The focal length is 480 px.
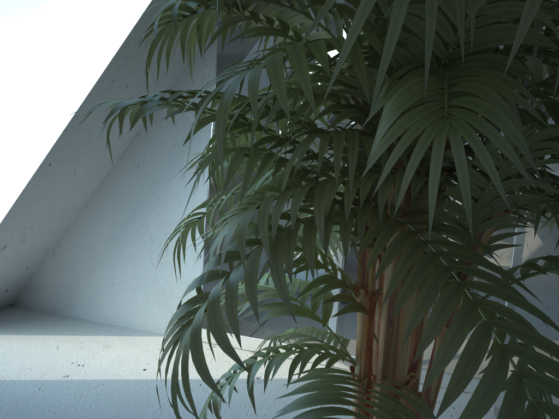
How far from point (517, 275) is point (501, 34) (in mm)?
1368

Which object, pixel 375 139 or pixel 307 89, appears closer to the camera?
pixel 307 89

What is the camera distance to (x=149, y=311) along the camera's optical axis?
2.19 meters

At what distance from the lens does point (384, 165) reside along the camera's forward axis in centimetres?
52

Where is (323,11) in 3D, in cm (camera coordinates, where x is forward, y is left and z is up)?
(30, -3, 12)

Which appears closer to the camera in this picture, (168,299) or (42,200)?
(42,200)

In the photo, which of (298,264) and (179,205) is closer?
(298,264)

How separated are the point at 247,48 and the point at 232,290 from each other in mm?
1642

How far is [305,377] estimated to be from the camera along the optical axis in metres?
0.63

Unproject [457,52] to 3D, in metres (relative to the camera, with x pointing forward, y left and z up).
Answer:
(0.50, -0.18, 0.16)

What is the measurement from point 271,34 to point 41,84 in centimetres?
138

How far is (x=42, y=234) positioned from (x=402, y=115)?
197 cm

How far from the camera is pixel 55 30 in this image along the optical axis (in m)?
1.70

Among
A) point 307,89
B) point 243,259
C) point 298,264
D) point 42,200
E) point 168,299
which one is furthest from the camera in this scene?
point 168,299

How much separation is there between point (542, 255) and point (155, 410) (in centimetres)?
188

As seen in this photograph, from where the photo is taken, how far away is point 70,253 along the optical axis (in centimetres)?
228

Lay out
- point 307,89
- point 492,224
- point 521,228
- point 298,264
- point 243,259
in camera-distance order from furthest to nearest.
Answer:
point 521,228, point 298,264, point 492,224, point 243,259, point 307,89

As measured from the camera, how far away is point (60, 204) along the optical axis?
2.07m

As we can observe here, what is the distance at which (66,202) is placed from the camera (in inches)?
82.6

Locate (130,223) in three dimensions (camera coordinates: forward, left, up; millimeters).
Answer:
(2181, 670, -63)

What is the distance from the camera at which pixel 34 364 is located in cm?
179

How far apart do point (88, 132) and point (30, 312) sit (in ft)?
3.40

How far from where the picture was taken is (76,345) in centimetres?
199
